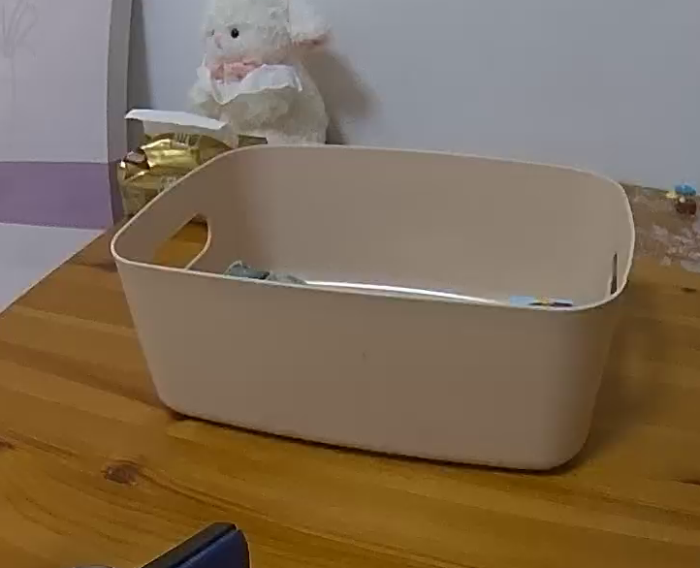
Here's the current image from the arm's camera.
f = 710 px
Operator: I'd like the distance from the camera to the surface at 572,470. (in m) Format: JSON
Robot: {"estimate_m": 0.396}
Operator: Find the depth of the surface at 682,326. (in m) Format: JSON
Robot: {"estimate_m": 0.524}
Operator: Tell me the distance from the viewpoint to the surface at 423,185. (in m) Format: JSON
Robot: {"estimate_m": 0.533}
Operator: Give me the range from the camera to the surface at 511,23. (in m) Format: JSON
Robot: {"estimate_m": 0.765}
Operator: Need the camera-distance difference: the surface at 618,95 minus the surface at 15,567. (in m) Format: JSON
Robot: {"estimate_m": 0.399}
